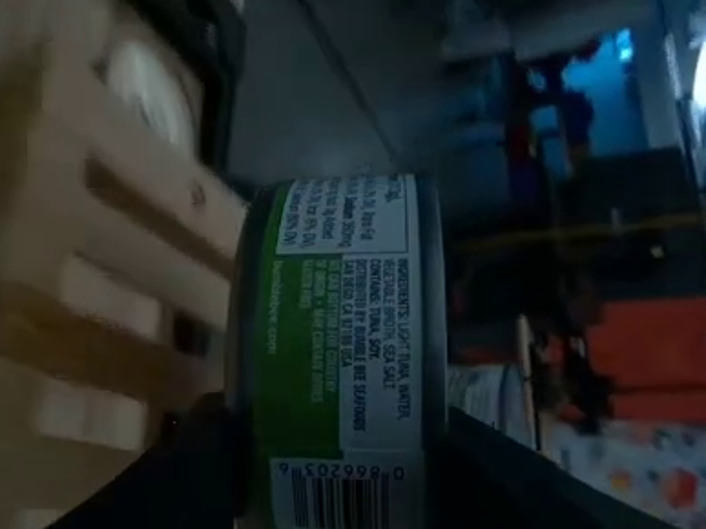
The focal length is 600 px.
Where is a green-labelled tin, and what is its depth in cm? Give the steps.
Position in the image: (340, 336)
Endpoints: (230, 375), (444, 382)
Apparent size = sqrt((444 - 230)**2 + (382 - 375)**2) = 214 px
Real size ~ 3.2 cm
Depth = focal length * real size / apparent size = 600 * 3.2 / 214 = 9.0 cm
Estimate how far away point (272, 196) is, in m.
0.10
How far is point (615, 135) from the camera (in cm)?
358.0
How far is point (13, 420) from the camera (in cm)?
11.3
